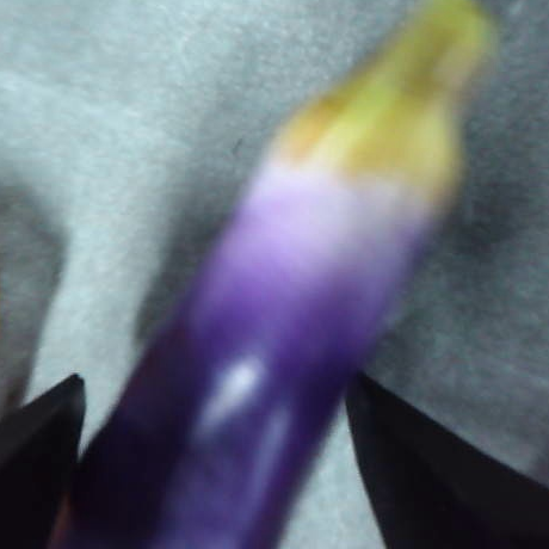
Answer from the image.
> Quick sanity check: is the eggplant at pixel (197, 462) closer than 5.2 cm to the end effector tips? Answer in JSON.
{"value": true}
